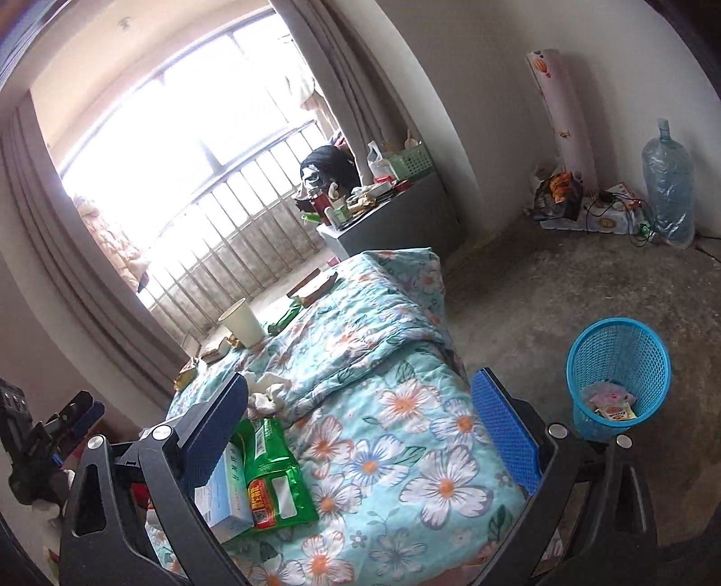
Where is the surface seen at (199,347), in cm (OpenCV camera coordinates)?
(-151.3, 47.2, 231.2)

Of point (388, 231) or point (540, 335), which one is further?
point (388, 231)

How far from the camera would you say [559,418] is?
524mm

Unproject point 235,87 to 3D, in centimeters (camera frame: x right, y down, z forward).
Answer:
(-112.7, -193.9, 182.7)

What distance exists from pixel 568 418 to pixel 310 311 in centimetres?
68.5

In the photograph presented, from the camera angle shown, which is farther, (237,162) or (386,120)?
(237,162)

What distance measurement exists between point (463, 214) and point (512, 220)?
0.27 meters

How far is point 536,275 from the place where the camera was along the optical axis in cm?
92.5

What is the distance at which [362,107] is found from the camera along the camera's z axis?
1.18 metres

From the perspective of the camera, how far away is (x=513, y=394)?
2.176 ft

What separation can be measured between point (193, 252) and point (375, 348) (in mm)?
2364

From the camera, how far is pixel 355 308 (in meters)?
0.44

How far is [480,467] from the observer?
0.18 meters

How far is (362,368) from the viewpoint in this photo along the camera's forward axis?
334mm

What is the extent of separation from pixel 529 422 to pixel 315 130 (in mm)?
2536

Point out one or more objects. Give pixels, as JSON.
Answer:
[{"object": "blue basket", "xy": [618, 361]}]

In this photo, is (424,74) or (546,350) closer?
(546,350)

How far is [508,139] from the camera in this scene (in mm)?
1083
